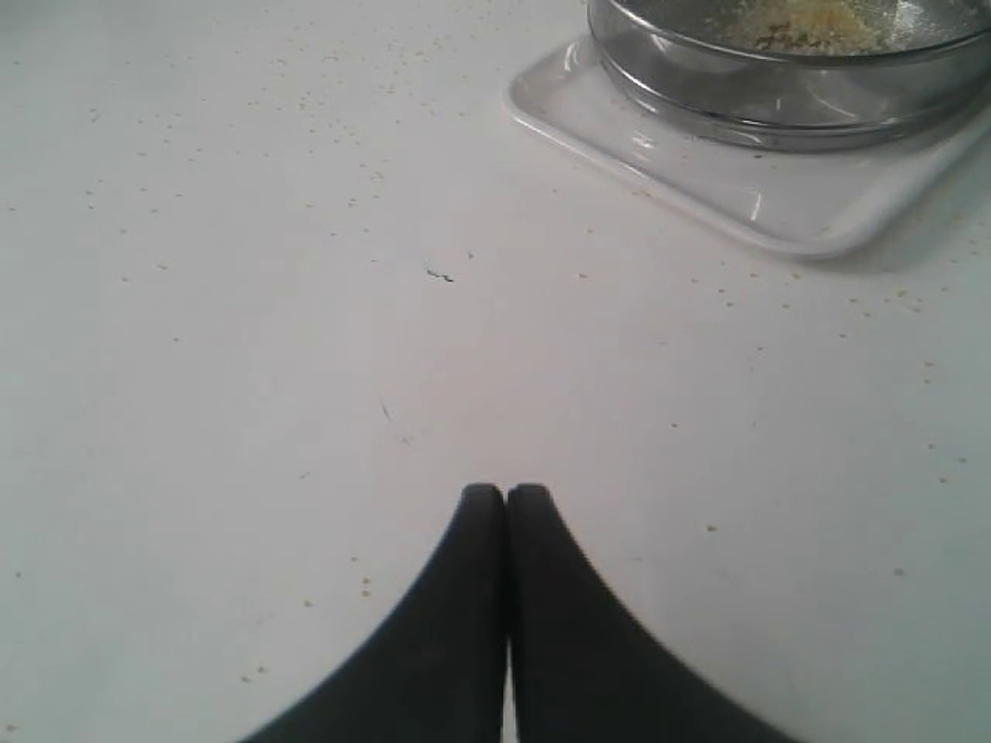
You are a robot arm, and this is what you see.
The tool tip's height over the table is 96mm.
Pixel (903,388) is 0mm above the table.
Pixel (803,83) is 39mm above the table.
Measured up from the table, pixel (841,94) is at 33mm.
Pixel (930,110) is 17mm above the table.
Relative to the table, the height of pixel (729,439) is 0mm.
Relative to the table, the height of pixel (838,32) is 30mm.
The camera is 205mm above the table.
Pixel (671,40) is 51mm above the table.
